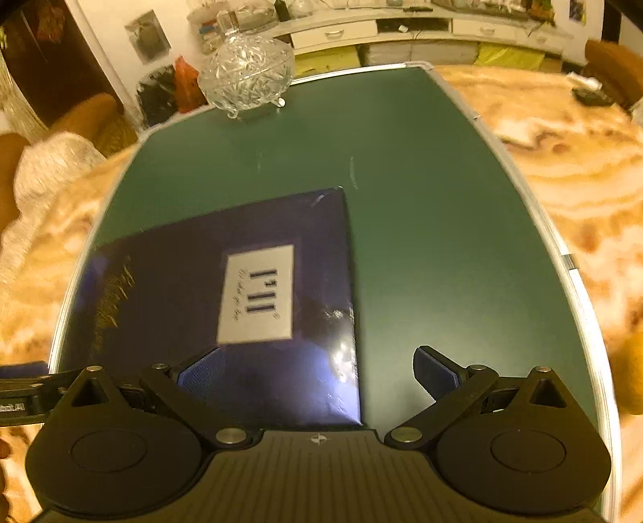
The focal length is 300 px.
The distance from the camera to the spot at pixel (431, 268) is 0.221 meters.
Measured from the camera, the spot at pixel (338, 421) is 0.138 meters away.
In this image, the depth of the spot at pixel (209, 293) is roughly 0.193 meters.
The distance from the camera to the spot at pixel (283, 64) is 0.345 meters.
Relative to the camera, the spot at pixel (264, 161) sits at a depth of 0.336 meters.
Relative to the camera, the spot at pixel (191, 324) sits at a depth of 0.183 meters.
Along the camera's viewing axis, the spot at pixel (270, 388) is 0.153 meters out.
